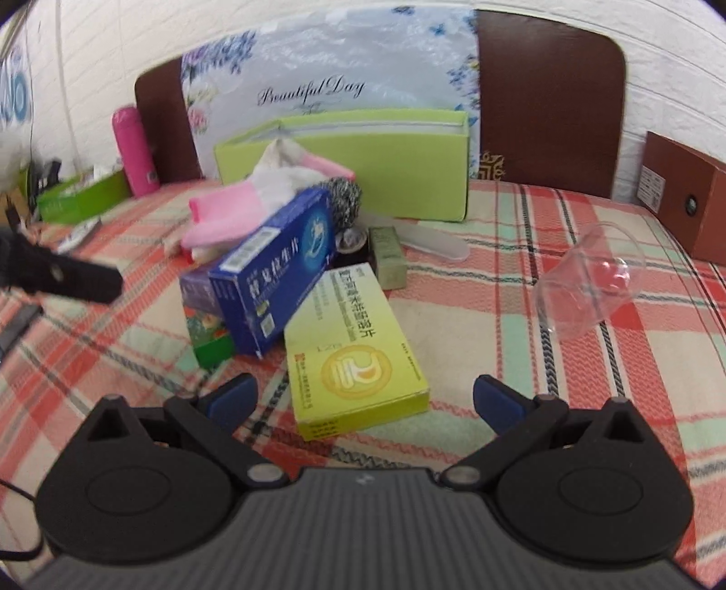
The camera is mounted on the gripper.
Considering only the image's vertical axis, the way the blue box at [261, 283] lies from the yellow box at [356, 376] is up.
the depth move for the blue box at [261, 283] to reach the green-rimmed box at [99, 197], relative to the camera, is farther
The green-rimmed box at [99, 197] is placed, relative to the yellow box at [356, 376], to the left in this shot.
Looking at the image, the yellow box at [356, 376] is positioned relative to the green-rimmed box at [99, 197] in this vertical direction: down.
The depth of the yellow box at [356, 376] relative to the green-rimmed box at [99, 197], from the camera's perspective: closer.
Since the green-rimmed box at [99, 197] won't move, the blue box at [261, 283] must go to the left in the image to meet it.
